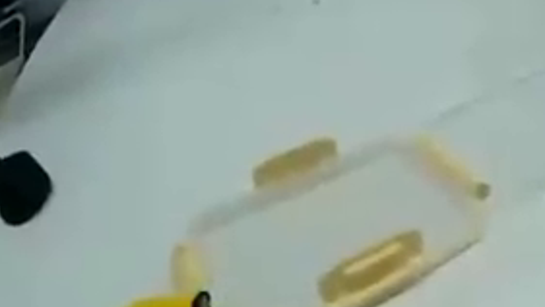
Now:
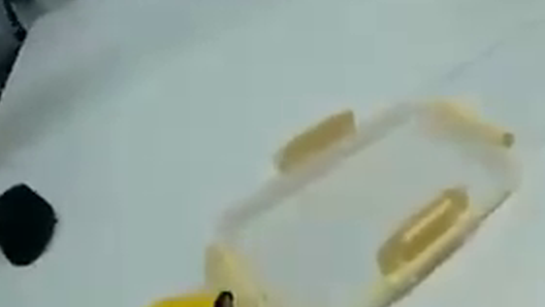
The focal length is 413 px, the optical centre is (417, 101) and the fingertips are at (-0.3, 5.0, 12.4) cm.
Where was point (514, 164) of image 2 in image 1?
[483, 216]
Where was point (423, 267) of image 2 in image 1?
[368, 301]
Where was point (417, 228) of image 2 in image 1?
[361, 265]
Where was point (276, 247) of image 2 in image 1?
[237, 257]
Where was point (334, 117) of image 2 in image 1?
[316, 142]
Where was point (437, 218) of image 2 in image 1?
[384, 258]
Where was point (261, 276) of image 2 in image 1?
[215, 281]
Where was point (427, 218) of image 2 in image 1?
[373, 257]
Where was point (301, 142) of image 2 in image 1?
[280, 161]
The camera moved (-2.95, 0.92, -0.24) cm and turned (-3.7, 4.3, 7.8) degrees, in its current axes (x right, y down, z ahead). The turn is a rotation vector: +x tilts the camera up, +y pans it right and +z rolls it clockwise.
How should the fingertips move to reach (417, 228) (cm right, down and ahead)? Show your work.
Same point in image 1: (361, 265)
Lens distortion: noticeable, but triangulation still works here
Without the rotation = (361, 265) rotated by (3.7, -4.3, -7.8) degrees = (352, 245)
Disparity in x = 352 - 417 = -65 px
Pixels from centre = 352 - 417 = -65 px
Depth = (focal length * move right - pixels from centre * move ahead) / disparity = (413 * (-2.95) - (-65) * (-0.24)) / (-65) = (-1218.35 - 15.6) / (-65) = -1233.95 / (-65) = 19.0 cm
Right of the camera ~ 0.0 cm
Down from the camera ~ 6.1 cm
Offset = (right, down, depth) - fingertips = (0.0, 6.1, 19.0) - (-0.3, 5.0, 12.4) = (0.3, 1.1, 6.6) cm
Between the fingers? no
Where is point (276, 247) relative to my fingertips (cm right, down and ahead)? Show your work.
Same point in image 1: (237, 257)
Lens distortion: too large to triangulate
Depth ~ 21.9 cm
Right of the camera ~ -8.2 cm
Down from the camera ~ 8.5 cm
Offset = (right, down, depth) - fingertips = (-8.2, 8.5, 21.9) - (-0.3, 5.0, 12.4) = (-7.9, 3.5, 9.5) cm
Between the fingers? no
